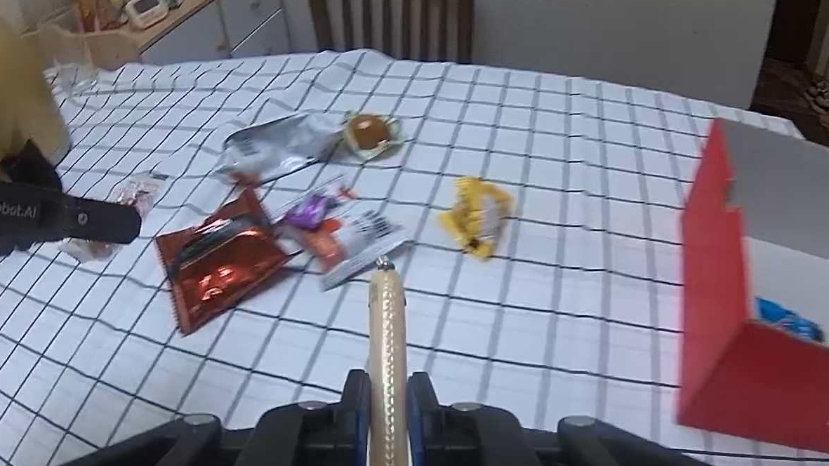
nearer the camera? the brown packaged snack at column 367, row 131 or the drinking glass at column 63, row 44 brown packaged snack
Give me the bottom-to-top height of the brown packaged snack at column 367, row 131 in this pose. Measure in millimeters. 27
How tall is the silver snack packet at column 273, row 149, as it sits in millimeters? 41
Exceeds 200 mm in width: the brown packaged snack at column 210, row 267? No
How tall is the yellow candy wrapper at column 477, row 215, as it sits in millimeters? 43
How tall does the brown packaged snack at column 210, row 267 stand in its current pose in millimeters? 45
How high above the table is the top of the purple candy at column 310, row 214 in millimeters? 35
